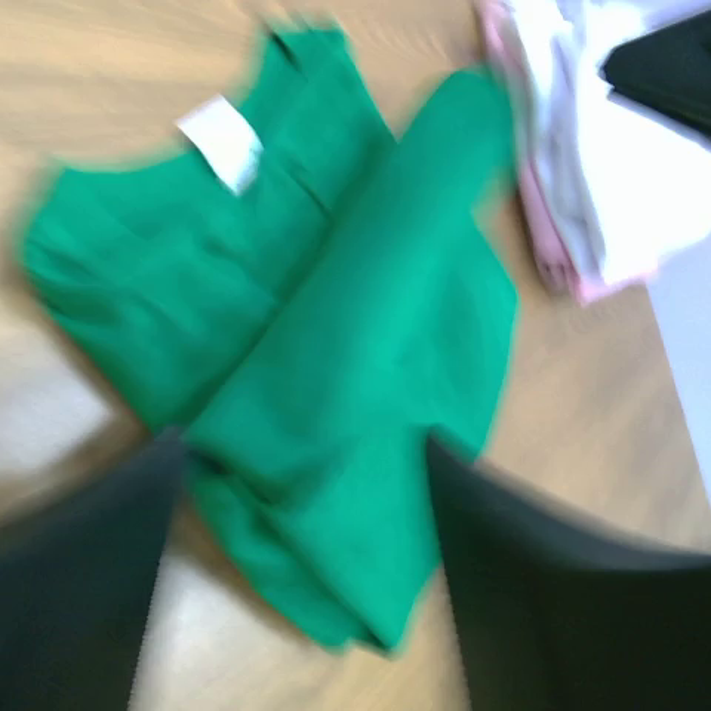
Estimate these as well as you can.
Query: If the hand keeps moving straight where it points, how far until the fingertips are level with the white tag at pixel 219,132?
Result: 166 mm.
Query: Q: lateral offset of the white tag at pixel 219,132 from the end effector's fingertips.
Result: 40 mm left.
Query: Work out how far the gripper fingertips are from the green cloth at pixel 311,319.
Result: 90 mm.
